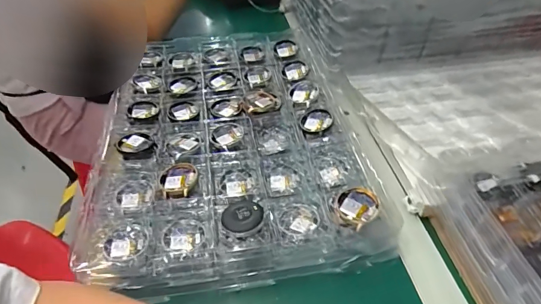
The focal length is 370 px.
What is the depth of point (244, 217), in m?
0.366
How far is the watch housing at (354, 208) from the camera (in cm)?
37.6
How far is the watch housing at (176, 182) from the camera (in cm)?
41.7
